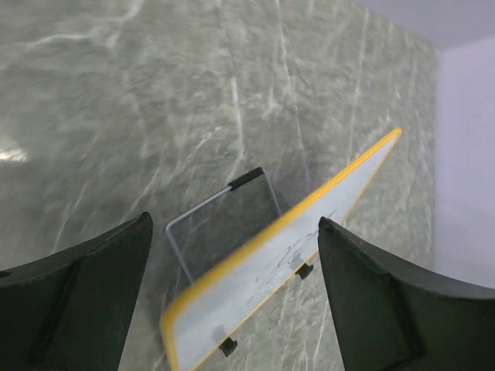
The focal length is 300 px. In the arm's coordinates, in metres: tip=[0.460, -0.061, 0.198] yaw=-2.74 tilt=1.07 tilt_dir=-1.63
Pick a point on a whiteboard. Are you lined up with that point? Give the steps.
Whiteboard: pixel (210, 309)
Where the gripper would land, going straight down: (122, 207)
Error right in the picture ~ 0.026 m
Error up in the picture ~ -0.067 m
Picture right, in the arm's axes = (cos(yaw), sin(yaw)) = (cos(-2.74), sin(-2.74)) = (-0.920, -0.391)
Picture up, in the arm's axes = (-sin(yaw), cos(yaw)) = (0.391, -0.920)
Move = error right * picture right + error up * picture up = 0.026 * (-0.920, -0.391) + (-0.067) * (0.391, -0.920) = (-0.050, 0.051) m
Target = tip + move = (0.460, -0.061) + (-0.050, 0.051) = (0.410, -0.010) m
Distance to move = sqrt((-0.050)**2 + 0.051**2) = 0.071 m
Lined up (within 0.02 m)? 0.071 >= 0.02, so no
